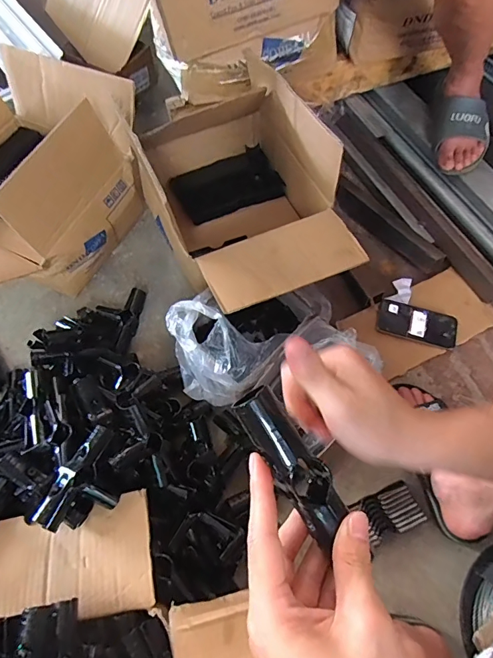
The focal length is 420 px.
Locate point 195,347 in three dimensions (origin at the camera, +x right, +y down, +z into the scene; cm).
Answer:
(-8.2, 3.1, 67.5)

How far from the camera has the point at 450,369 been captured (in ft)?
2.503

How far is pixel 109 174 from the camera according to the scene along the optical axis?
843 millimetres

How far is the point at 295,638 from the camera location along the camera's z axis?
0.211m

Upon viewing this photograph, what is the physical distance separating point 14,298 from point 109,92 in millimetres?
455

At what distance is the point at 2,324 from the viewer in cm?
85.0

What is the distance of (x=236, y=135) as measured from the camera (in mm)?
980

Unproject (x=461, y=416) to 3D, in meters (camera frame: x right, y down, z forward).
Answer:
(0.163, 0.066, 0.316)

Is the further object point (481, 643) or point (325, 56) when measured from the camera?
point (325, 56)

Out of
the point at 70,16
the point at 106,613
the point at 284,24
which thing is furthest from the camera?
the point at 70,16

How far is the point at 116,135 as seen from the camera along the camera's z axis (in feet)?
2.786

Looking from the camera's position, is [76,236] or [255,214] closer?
[76,236]

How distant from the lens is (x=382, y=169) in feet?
3.123

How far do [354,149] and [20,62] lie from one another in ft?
2.403

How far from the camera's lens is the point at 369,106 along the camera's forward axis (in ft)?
3.302

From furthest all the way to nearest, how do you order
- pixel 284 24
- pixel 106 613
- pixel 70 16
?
pixel 70 16, pixel 284 24, pixel 106 613

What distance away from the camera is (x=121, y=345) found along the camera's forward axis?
794mm

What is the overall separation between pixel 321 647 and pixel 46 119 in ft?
3.392

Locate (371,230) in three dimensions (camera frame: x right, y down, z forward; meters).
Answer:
(0.269, -0.212, 0.900)

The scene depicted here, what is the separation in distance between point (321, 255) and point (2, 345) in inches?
25.15

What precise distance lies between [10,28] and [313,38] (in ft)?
2.338

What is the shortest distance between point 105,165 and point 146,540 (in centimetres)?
68.3
